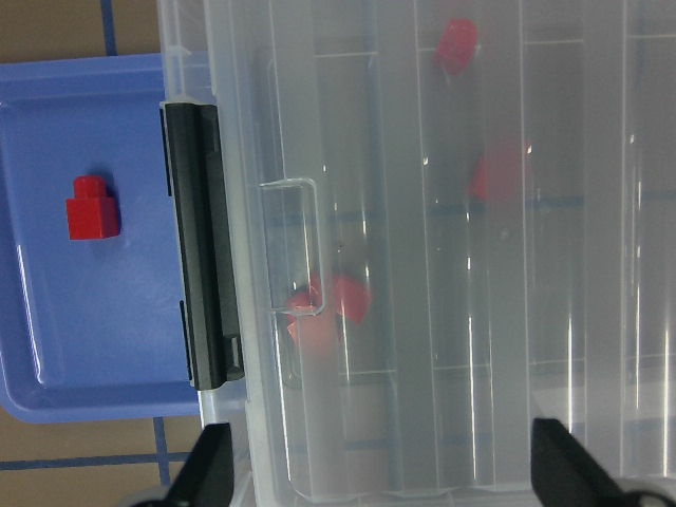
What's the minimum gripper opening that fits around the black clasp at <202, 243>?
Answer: About 2.9 cm.
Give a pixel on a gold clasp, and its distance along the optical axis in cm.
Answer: I'd need a view that shows the gold clasp, and this one doesn't.
